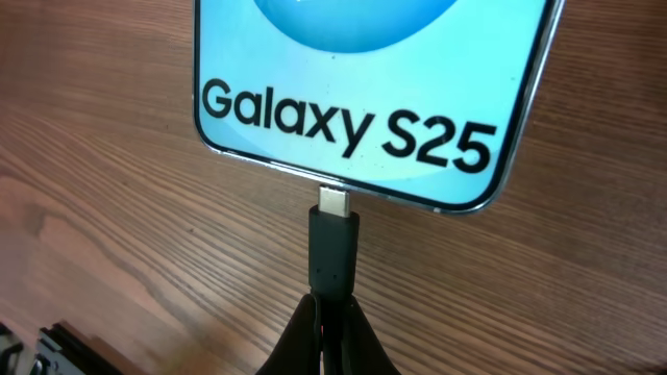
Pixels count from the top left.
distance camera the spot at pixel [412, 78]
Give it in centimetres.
6.2
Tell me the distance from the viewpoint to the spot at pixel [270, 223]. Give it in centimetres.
28.4
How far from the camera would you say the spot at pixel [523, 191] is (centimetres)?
21.1
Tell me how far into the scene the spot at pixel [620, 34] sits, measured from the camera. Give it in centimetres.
19.3
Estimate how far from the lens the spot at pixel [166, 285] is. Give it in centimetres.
33.1
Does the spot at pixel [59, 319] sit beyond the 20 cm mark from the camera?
Yes.
